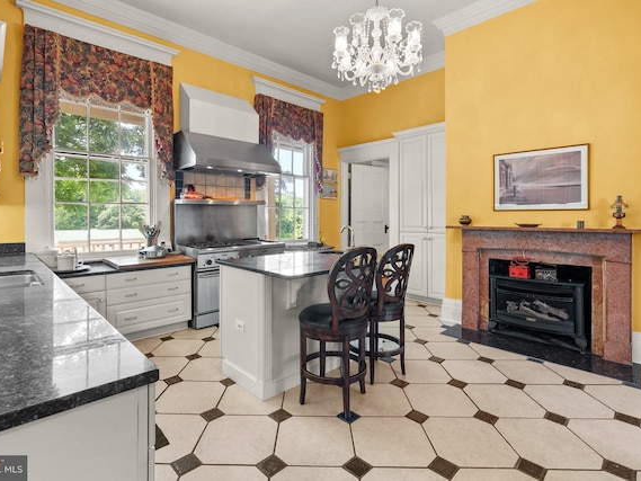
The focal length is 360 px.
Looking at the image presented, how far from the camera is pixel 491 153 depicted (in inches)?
153

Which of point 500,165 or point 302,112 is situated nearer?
point 500,165

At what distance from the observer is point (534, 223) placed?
3587mm

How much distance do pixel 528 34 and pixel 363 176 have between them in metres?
3.17

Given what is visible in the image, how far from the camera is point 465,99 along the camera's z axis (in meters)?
4.07

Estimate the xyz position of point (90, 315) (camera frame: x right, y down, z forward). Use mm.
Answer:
(-796, 261, 1228)

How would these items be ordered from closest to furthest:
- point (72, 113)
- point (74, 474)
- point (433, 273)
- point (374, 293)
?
point (74, 474), point (374, 293), point (72, 113), point (433, 273)

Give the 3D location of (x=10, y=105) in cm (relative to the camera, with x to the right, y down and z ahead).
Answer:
(-279, -122, 317)

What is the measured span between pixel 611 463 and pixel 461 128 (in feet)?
10.8

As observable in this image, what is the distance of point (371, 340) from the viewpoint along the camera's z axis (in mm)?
2749

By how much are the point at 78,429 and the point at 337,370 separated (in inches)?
92.5

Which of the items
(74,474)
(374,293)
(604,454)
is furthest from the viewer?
(374,293)

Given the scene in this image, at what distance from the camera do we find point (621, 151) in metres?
3.18

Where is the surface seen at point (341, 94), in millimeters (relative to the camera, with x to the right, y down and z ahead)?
(366, -2545, 6299)

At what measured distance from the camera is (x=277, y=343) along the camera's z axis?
2500mm

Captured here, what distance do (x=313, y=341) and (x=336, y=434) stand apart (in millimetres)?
789

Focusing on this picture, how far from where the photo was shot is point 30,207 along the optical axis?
10.9 ft

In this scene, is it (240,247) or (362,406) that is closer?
(362,406)

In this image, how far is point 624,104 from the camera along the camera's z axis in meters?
3.15

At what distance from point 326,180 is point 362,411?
4.29 m

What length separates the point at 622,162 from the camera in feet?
10.4

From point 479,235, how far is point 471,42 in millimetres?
2126

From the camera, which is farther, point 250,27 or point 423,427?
point 250,27
